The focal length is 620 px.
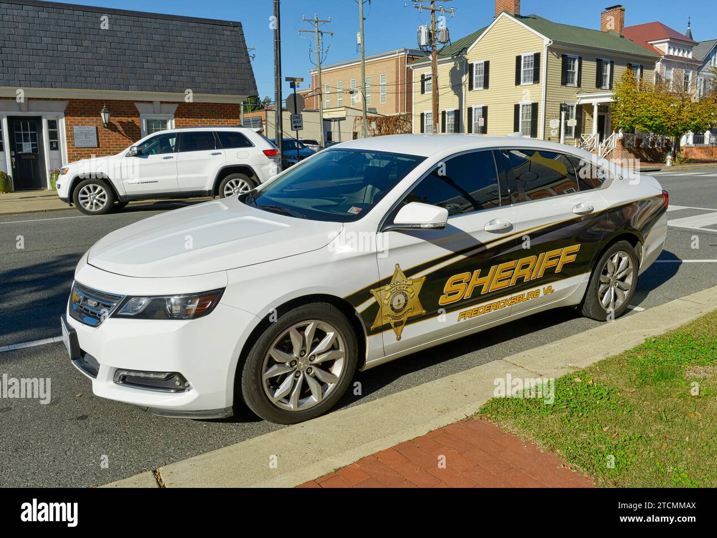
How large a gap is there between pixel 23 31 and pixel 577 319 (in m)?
18.6

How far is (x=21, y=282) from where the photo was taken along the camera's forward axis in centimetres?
718

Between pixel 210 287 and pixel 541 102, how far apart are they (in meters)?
35.2

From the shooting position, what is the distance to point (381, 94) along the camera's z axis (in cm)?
5841

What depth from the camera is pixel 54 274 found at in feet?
24.9

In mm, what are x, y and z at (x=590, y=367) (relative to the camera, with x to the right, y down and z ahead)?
(1663, 704, 4434)

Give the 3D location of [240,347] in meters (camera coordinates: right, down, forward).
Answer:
(-0.67, 0.44, 3.49)

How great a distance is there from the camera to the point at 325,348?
383 centimetres

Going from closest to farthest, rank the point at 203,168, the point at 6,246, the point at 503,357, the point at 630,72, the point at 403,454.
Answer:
the point at 403,454, the point at 503,357, the point at 6,246, the point at 203,168, the point at 630,72

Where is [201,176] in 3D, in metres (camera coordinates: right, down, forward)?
(-3.61, -2.12, 14.17)

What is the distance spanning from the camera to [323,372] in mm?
3855

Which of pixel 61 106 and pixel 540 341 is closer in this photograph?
pixel 540 341

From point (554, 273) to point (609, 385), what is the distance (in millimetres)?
1211

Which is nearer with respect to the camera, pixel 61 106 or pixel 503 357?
pixel 503 357

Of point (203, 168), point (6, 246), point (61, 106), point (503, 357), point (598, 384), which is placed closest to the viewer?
point (598, 384)

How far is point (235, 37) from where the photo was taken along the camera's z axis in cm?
2126

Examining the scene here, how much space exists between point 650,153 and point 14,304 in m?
41.1

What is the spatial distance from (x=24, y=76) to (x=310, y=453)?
18.6m

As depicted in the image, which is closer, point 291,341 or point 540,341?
point 291,341

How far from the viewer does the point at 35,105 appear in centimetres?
1860

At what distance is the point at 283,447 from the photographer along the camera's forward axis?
3.44 m

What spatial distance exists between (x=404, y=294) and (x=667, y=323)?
9.15ft

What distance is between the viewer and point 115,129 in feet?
64.9
